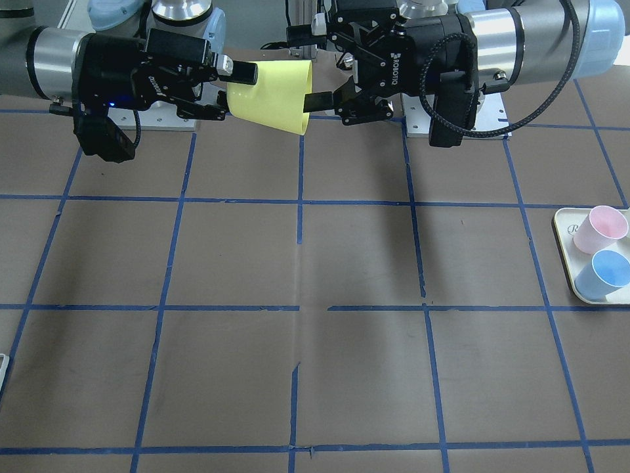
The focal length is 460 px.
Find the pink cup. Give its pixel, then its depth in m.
(602, 225), 0.923 m
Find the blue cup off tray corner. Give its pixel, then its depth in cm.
(608, 270), 87.7 cm
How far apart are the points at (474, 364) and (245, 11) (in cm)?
217.9
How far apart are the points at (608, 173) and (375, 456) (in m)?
0.813
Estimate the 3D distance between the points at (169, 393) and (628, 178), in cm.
106.5
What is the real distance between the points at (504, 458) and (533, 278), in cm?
34.5
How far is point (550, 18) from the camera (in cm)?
43.3
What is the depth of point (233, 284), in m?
0.870
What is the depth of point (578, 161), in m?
1.061
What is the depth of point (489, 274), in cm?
90.6
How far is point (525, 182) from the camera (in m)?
1.030
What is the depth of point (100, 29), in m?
0.909
